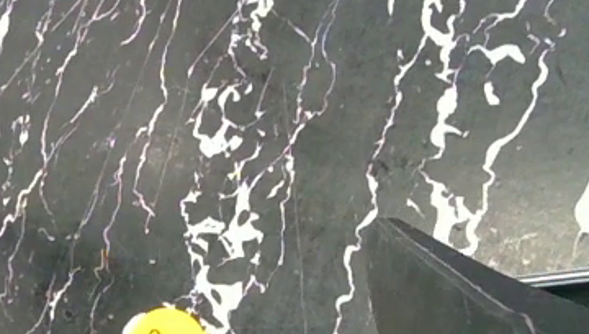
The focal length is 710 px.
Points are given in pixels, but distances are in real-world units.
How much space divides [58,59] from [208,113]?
0.119 meters

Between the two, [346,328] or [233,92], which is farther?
[233,92]

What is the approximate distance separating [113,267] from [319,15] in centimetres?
18.0

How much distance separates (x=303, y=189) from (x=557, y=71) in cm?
12.8

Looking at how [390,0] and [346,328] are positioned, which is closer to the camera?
[346,328]

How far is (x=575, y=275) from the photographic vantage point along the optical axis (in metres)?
0.274

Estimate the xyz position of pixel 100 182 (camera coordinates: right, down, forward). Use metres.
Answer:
(-0.115, 0.009, 0.408)

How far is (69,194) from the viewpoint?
0.413 m

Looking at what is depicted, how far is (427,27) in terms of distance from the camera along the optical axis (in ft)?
1.200

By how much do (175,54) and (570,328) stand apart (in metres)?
0.345

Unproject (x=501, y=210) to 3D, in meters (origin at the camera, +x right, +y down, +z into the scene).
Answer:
(0.090, 0.019, 0.337)

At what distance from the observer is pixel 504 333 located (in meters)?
0.094

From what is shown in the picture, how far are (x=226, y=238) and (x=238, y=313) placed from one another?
0.129 ft

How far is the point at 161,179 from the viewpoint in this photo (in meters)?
0.395

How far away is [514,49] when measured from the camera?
1.149 feet

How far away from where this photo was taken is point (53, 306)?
15.73 inches

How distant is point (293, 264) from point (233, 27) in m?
0.139

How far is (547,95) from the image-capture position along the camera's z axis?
34.1 centimetres

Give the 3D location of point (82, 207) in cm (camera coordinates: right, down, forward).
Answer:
(-12.6, 2.4, 40.8)

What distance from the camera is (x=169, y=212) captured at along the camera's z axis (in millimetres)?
389
